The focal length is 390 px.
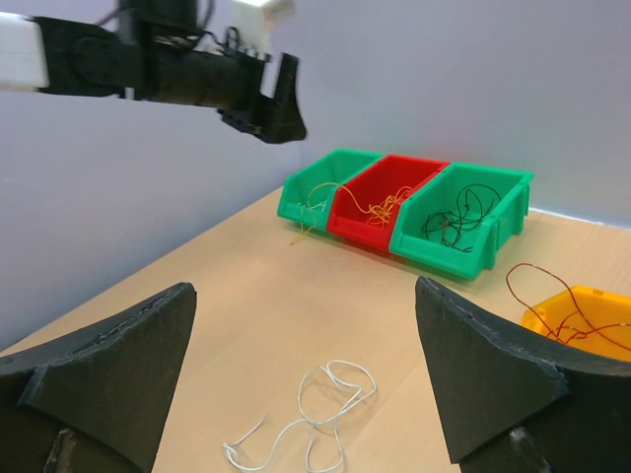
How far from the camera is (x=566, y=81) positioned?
0.474 meters

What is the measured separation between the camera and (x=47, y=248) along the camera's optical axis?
2.063 ft

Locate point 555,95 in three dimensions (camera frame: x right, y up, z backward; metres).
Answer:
(0.304, 0.183, -0.491)

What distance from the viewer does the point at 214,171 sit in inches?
31.48

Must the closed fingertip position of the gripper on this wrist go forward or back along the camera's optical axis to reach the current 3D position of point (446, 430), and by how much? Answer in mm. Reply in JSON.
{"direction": "back", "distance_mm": 33}

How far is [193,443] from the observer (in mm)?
379

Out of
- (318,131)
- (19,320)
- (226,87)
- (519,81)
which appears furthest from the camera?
(318,131)

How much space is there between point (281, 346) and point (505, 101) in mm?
449

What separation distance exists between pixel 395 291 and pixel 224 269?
0.285m

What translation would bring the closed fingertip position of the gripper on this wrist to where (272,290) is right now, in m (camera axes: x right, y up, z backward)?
(-0.059, -0.055, -0.410)

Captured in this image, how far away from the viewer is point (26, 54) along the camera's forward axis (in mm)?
294

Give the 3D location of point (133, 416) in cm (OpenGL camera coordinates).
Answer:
(-4.7, -4.6, -9.9)

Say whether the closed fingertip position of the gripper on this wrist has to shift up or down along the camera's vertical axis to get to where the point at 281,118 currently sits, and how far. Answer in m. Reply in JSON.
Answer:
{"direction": "up", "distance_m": 0.157}

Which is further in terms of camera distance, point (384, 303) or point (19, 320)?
point (19, 320)

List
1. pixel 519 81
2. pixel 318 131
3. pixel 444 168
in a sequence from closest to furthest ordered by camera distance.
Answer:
pixel 519 81 < pixel 444 168 < pixel 318 131

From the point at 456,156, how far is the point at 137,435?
0.636m

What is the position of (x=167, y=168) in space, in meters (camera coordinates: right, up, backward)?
(-0.284, 0.131, -0.732)

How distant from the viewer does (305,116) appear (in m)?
0.864

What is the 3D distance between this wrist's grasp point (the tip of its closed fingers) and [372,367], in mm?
293

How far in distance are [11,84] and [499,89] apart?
552 millimetres

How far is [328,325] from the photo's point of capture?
1.561ft

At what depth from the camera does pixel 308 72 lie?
0.787 metres

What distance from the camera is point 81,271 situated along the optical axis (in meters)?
0.671

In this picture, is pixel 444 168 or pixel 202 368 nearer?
pixel 202 368

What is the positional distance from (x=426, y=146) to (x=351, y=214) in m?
0.188

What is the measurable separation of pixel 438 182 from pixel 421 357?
26.3 cm
